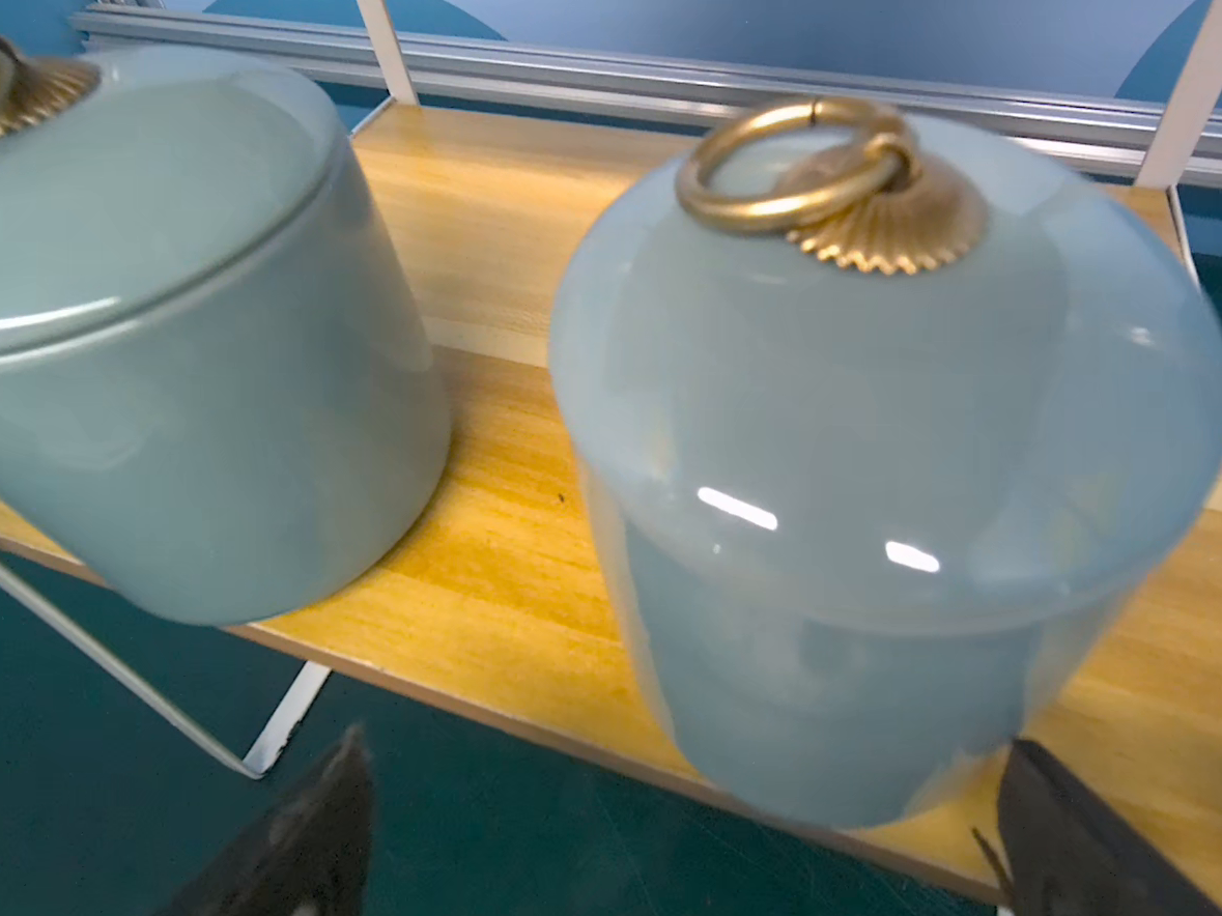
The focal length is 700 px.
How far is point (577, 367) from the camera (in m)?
0.084
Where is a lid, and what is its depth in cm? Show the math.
Pixel: (780, 383)
Edges: (577, 448), (1216, 321)
Size in pixels = √((1216 − 577)² + (448 − 321)²) = 651 px
True size ≈ 7.6 cm
Depth = focal length × true size ÷ size in pixels = 700 × 7.6 ÷ 651 = 8.2 cm
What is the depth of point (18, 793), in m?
0.286
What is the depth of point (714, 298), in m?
0.081
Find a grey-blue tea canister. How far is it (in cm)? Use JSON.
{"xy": [103, 284], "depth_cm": 10.0}
